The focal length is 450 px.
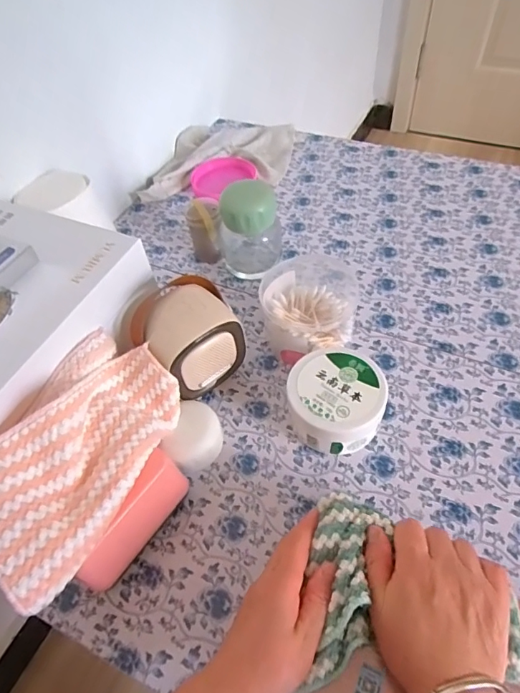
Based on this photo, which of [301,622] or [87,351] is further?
[87,351]

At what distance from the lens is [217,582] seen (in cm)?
38.5

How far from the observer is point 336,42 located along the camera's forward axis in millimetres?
1286

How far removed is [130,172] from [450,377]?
56.1 cm

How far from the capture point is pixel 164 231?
2.238ft

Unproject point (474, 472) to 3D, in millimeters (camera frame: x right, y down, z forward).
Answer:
(199, 118, 423)

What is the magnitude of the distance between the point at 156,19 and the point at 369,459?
28.21 inches

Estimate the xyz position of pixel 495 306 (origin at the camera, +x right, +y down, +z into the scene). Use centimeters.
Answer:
(28.1, -4.7, 54.3)

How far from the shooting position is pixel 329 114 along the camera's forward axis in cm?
147.3

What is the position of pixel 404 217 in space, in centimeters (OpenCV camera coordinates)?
(21.0, -18.8, 66.1)

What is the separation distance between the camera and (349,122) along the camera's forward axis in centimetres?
170.3

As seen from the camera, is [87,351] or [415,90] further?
[415,90]

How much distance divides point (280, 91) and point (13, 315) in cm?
90.4

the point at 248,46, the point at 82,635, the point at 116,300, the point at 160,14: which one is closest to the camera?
the point at 82,635

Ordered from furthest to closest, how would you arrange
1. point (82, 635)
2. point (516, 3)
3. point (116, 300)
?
1. point (516, 3)
2. point (116, 300)
3. point (82, 635)

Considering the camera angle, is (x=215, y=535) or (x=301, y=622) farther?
(x=215, y=535)

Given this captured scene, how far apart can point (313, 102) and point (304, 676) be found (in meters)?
1.36

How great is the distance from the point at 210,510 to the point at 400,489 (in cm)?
17.7

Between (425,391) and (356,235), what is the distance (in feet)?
0.87

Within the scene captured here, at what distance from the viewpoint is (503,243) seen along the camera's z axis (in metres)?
0.61

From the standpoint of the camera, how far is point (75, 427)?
1.184 feet

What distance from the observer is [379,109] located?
1.90 metres

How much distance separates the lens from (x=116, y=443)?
1.225 ft
